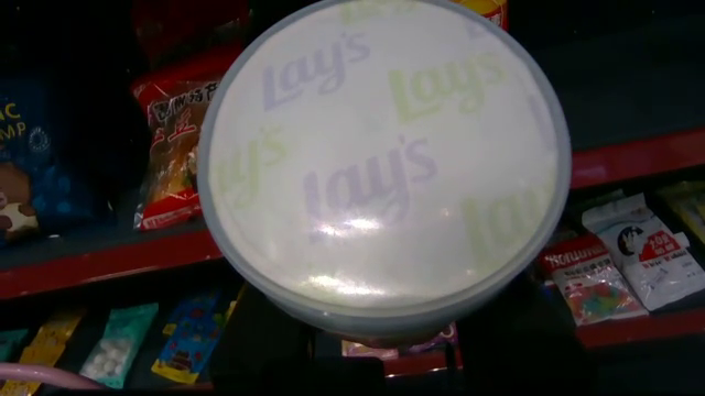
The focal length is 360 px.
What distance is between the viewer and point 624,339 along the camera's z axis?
2.132 feet

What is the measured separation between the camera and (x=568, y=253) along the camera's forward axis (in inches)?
28.28

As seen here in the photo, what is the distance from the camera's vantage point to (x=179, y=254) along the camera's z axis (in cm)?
46.6

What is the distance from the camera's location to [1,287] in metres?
0.492

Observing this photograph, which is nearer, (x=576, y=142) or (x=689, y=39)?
(x=576, y=142)

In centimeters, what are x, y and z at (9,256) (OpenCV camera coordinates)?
(-50.0, 7.2, 51.7)

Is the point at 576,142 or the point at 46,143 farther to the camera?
the point at 46,143

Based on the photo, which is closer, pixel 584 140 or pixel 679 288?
pixel 584 140

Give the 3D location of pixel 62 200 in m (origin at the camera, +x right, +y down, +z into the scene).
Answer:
(-0.428, -0.009, 0.522)

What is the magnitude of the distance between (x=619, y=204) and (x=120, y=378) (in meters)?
1.169

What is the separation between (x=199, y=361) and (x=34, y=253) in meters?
0.427

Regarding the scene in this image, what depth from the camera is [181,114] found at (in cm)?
51.1

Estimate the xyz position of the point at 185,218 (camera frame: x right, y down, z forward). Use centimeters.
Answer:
(-22.4, 1.6, 47.8)

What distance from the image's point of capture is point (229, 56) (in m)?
0.533

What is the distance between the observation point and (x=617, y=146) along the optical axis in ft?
1.260

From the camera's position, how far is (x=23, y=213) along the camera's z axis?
0.515 metres

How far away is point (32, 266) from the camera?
1.595 feet

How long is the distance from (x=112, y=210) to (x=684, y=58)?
0.861 meters

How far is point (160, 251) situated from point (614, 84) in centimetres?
64.5

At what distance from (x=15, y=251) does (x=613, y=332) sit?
0.995 metres

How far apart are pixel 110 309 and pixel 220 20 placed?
83.4 cm
